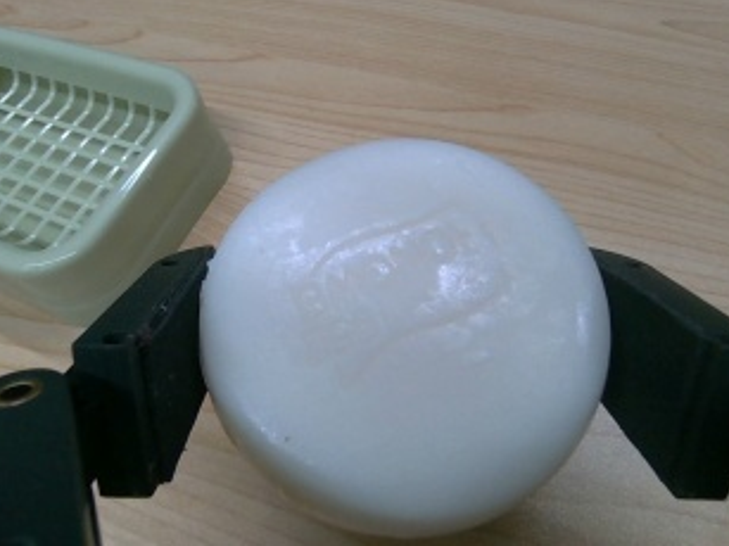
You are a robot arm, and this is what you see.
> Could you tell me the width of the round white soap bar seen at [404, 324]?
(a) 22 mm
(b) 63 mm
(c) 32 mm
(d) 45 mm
(b)
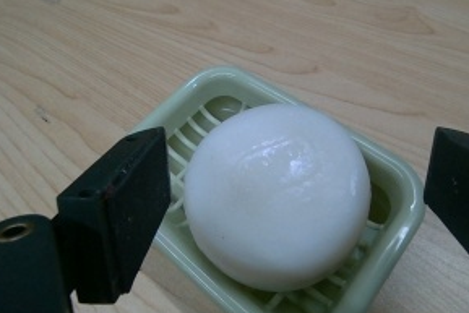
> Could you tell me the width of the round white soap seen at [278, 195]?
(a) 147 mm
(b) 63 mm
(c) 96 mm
(b)
